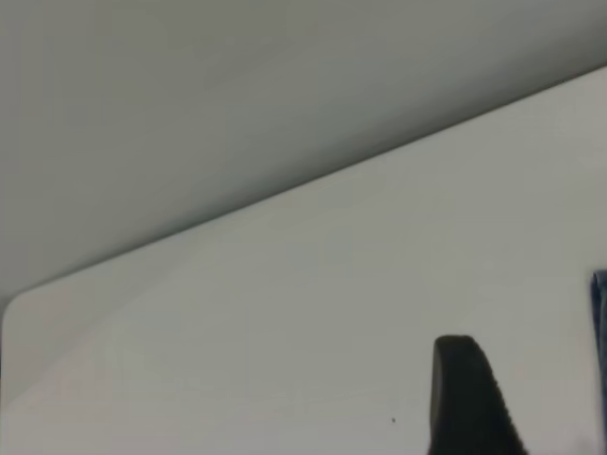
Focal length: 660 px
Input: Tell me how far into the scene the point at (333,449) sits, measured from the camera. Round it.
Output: 51 cm.
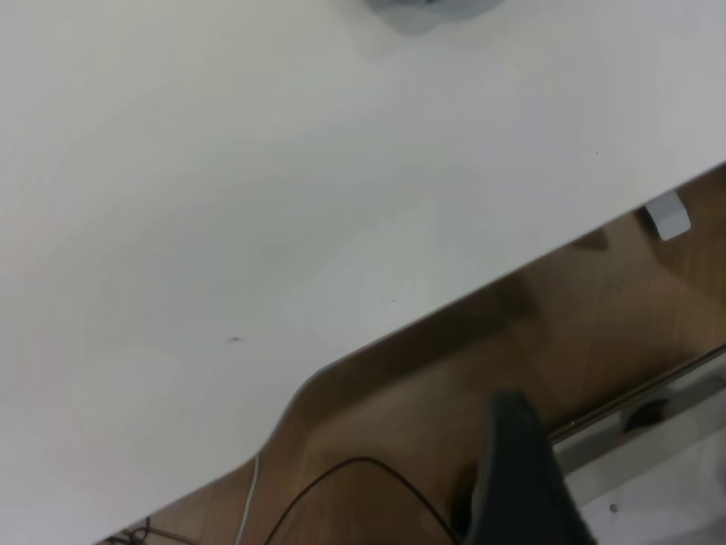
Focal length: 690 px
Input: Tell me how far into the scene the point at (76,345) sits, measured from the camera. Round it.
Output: 35 cm.
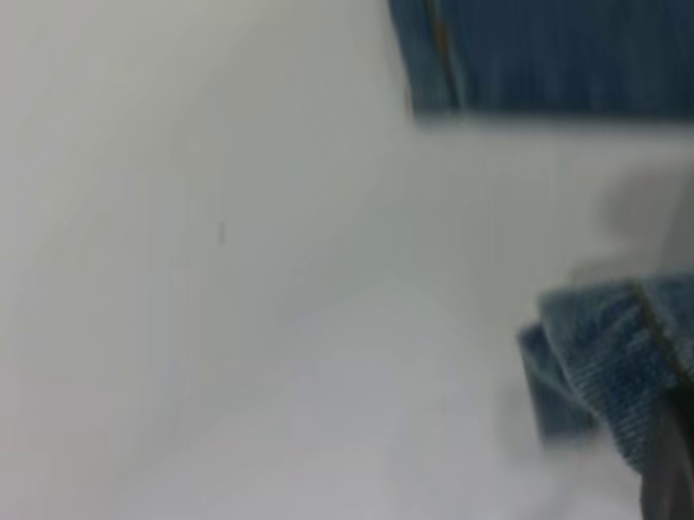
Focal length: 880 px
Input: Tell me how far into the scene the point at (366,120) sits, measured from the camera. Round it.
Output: 29 cm.
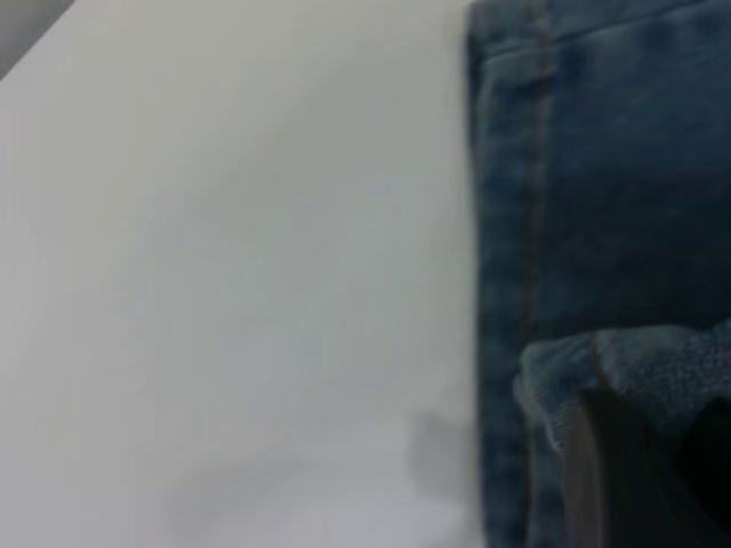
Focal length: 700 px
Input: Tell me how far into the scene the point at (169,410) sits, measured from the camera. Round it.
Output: 23 cm.
